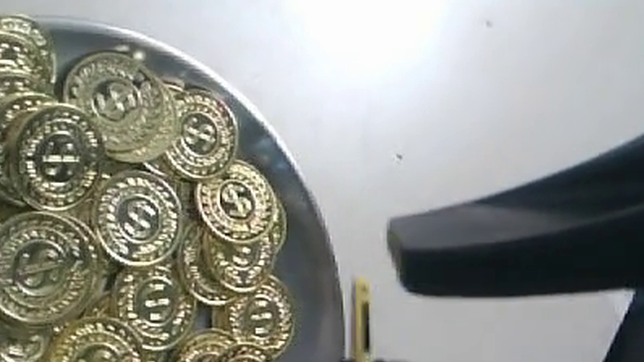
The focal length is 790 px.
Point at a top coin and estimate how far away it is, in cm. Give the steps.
Location: (233, 201)
Edges: (220, 175), (257, 237)
Size in pixels = √((257 − 220)² + (237 − 175)²) = 72 px
Real size ≈ 2.8 cm
Distance from the camera = focal length × real size / size in pixels = 790 × 2.8 / 72 = 30.7 cm
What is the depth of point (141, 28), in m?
0.299
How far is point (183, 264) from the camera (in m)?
0.288
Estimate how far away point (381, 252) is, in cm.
37.6
